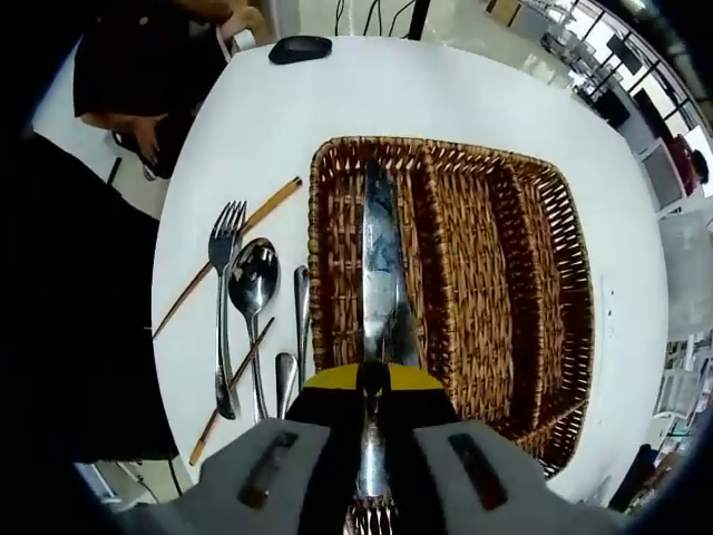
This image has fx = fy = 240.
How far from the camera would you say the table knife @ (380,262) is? 13.2 centimeters
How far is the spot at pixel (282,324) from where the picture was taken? 17.9 centimeters
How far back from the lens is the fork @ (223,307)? 17.7 centimeters
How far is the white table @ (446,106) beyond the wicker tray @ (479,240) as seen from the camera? 4.5 centimeters
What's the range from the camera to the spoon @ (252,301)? 17.1 centimeters
